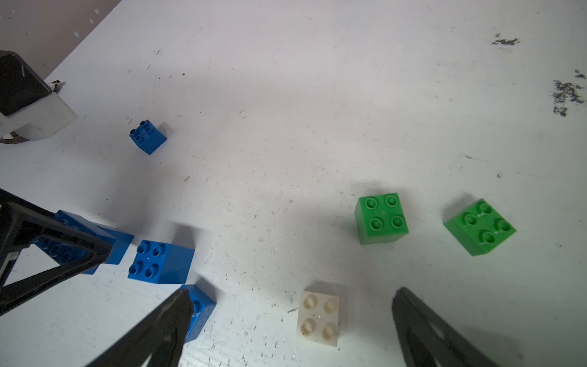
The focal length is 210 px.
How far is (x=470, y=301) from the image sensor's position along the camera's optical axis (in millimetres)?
167

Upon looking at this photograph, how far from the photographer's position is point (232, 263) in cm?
21.0

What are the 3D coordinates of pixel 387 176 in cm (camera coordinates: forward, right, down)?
(21.9, 10.1, -0.4)

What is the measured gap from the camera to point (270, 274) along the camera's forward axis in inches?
7.85

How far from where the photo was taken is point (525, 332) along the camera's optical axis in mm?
154

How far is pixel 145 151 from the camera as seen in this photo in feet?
0.92

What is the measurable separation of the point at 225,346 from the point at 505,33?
470mm

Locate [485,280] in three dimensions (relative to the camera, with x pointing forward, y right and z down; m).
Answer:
(0.170, 0.160, 0.077)

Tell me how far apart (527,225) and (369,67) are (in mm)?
233

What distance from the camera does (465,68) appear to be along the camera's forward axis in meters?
0.26

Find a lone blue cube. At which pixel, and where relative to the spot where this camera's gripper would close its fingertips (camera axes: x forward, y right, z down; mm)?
[147, 137], offset (180, -193, -105)

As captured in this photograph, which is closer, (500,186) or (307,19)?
(500,186)

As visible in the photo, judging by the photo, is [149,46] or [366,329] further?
[149,46]

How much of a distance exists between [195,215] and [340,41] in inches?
12.22

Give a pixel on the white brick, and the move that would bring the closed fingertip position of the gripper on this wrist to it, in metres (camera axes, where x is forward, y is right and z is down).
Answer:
(319, 318), offset (0.066, 0.020, 0.049)

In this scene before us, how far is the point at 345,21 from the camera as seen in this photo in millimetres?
332

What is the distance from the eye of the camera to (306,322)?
158 mm

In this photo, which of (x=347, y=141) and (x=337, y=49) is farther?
(x=337, y=49)

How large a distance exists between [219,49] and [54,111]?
0.27 metres
